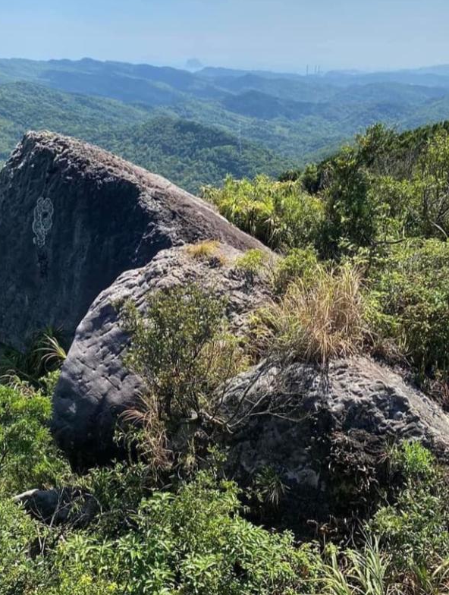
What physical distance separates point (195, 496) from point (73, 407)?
2.63 m

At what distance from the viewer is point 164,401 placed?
6147 mm

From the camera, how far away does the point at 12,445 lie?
673cm

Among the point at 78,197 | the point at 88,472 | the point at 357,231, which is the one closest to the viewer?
the point at 88,472

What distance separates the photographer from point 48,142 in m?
11.4

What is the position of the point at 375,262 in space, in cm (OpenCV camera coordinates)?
(191, -46, 746)

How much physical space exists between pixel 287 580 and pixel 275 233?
6.48 meters

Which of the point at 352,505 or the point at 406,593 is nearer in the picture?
the point at 406,593

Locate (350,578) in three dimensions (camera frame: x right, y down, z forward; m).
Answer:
(0.99, 2.22, 4.70)

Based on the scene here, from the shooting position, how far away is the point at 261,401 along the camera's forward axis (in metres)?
5.71

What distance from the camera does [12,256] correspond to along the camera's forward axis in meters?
11.7

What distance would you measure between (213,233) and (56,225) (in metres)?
3.41

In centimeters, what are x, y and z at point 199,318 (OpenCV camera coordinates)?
(-27, 21, 593)

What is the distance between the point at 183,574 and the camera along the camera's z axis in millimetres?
4122

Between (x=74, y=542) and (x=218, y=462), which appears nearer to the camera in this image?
(x=74, y=542)

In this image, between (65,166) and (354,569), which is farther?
(65,166)

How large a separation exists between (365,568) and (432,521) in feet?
2.02

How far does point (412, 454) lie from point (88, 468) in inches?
144

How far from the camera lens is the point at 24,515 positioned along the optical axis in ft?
16.6

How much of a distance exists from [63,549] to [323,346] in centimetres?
296

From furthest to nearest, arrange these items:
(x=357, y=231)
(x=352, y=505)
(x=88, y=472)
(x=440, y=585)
(x=357, y=231) → (x=88, y=472) → (x=352, y=505) → (x=440, y=585)

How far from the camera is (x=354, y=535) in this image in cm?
508

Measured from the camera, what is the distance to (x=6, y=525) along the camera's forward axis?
183 inches
